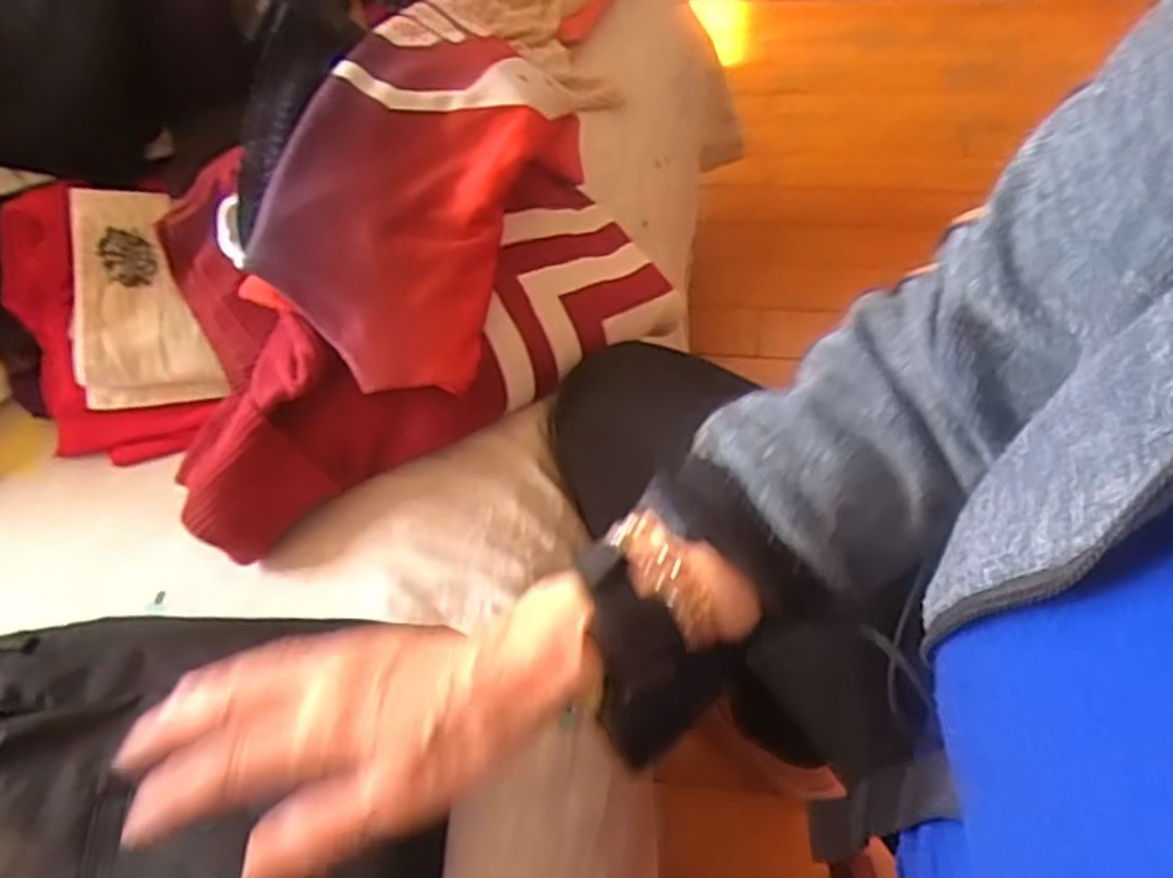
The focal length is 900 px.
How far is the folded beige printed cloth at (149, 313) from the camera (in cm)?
57.5
